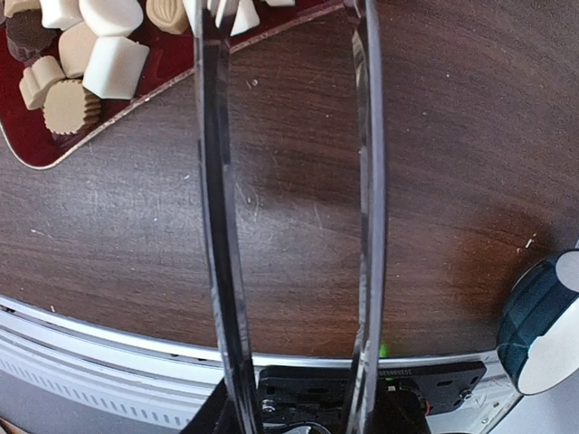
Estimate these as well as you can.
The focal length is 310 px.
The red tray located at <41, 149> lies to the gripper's left.
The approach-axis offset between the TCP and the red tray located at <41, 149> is 6.9 cm.
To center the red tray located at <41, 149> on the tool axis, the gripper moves 14.3 cm left and 6.9 cm up.
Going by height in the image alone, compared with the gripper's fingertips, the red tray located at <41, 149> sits higher.
